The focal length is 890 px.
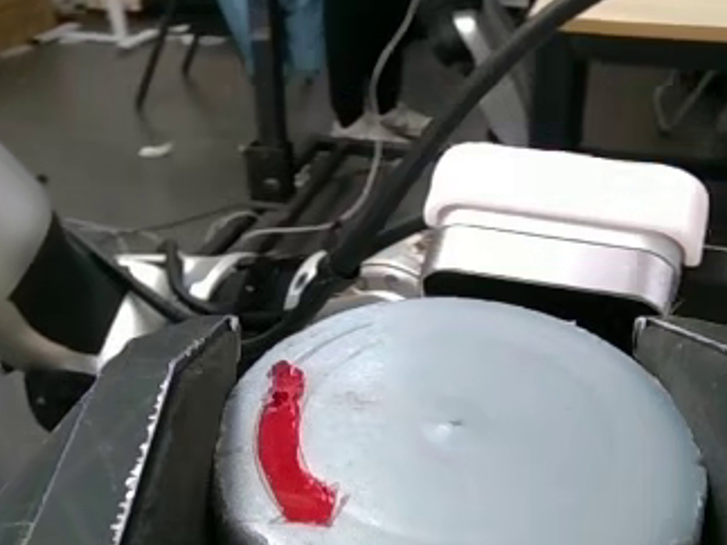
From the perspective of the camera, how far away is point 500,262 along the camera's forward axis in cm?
13.1

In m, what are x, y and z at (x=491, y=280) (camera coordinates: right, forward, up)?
(0.019, 0.130, -0.001)

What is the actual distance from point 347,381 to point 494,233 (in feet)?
0.172

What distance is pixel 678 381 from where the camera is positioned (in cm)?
9.0

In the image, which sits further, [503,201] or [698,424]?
[503,201]

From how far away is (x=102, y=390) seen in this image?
0.077 meters

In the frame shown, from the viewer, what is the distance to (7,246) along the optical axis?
297 mm

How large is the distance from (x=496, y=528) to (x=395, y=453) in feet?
0.038

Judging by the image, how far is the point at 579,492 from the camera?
79mm

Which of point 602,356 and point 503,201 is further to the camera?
point 503,201

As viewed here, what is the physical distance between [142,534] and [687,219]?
0.096 metres

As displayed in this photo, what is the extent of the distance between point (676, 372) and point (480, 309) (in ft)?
0.073

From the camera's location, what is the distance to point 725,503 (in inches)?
3.14

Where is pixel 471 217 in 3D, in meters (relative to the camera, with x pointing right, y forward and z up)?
(0.017, 0.136, 0.009)

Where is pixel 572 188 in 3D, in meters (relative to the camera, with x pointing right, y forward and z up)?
(0.032, 0.133, 0.013)

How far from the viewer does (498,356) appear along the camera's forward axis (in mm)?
94

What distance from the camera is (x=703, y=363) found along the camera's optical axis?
8.4 cm

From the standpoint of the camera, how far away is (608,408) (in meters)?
0.089

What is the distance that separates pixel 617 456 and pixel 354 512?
26 mm
